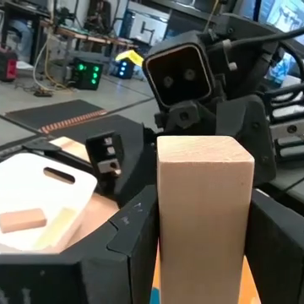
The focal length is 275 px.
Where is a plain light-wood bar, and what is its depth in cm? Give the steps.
Position in the image: (203, 214)
Opposite edges: (160, 219), (248, 219)
Apparent span = 248 - 160 = 88 px
Physical span ≈ 2.9 cm
Depth = focal length × physical span / apparent span = 275 × 2.9 / 88 = 9.1 cm
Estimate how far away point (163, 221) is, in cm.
8.9
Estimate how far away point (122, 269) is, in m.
0.055
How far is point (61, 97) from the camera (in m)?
3.653
